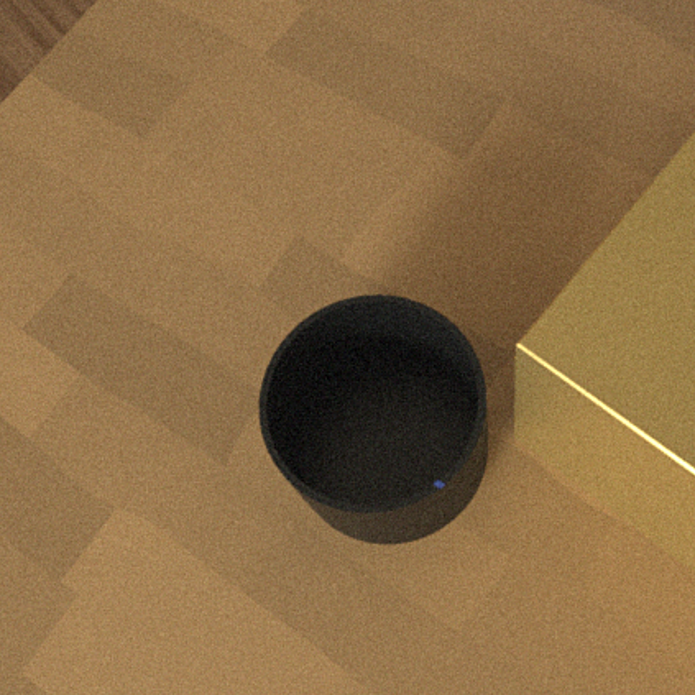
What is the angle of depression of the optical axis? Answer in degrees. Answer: 67
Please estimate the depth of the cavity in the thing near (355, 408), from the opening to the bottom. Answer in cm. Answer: 3.7
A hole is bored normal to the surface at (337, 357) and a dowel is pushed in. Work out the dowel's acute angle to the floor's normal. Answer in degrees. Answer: 89
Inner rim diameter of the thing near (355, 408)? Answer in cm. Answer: 5.0
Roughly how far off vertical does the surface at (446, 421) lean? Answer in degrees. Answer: 90
